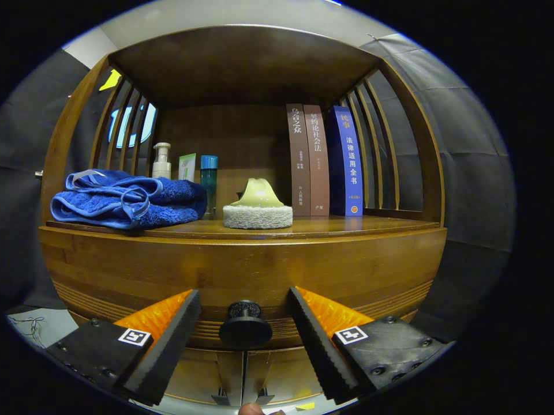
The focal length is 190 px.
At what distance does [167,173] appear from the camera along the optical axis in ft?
1.17

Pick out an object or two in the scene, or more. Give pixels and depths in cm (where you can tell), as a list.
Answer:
- worktop (333, 226)
- drawer (240, 276): 12.9 cm
- black knob (245, 327): 9.5 cm

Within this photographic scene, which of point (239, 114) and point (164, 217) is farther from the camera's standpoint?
point (239, 114)

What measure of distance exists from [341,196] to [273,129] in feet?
0.98

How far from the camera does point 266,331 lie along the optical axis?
3.83 inches

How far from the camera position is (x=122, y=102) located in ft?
0.76

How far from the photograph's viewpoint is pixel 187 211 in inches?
8.47

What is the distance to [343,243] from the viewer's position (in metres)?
0.14

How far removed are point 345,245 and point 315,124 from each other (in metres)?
0.31

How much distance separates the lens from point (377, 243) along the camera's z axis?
0.15 metres

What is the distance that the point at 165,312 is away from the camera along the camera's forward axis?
0.09 metres

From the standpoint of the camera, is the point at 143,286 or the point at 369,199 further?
the point at 369,199

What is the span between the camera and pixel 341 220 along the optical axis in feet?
0.87

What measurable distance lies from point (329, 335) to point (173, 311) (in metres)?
0.10

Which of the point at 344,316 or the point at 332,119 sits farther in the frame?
the point at 332,119

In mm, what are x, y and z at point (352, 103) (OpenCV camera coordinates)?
(207, -303, 386)

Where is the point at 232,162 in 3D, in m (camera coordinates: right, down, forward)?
(-0.115, -0.139, 0.479)

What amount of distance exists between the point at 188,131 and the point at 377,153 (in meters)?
0.48
